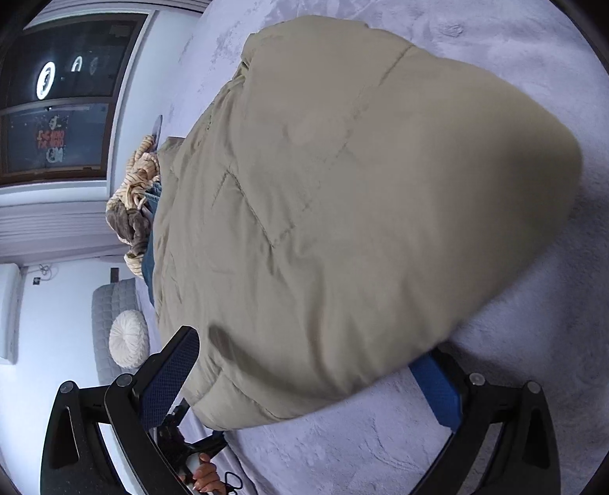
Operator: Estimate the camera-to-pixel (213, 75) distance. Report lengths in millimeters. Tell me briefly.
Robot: That's 376 millimeters.
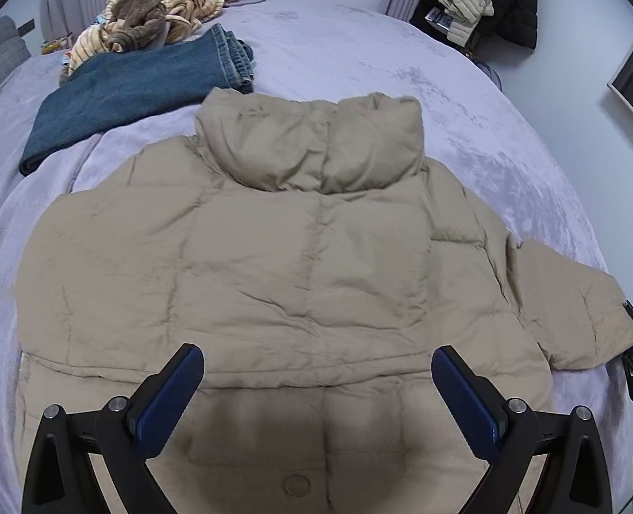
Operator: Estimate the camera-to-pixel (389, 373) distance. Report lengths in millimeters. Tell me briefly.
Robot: That's 186 millimeters.
